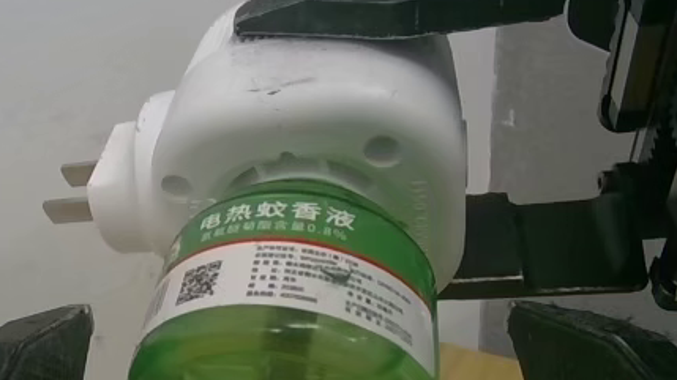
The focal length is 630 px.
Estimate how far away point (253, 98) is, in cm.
8.8
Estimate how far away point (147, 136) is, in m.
0.105
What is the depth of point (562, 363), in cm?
8.3
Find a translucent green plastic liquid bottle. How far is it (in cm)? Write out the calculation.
Position in the image: (284, 369)
Endpoints: (144, 333), (436, 333)
Span in pixels = 436 - 144 = 292 px
Actual span: about 3.9 cm
Depth = focal length * actual span / span in pixels = 630 * 3.9 / 292 = 8.4 cm
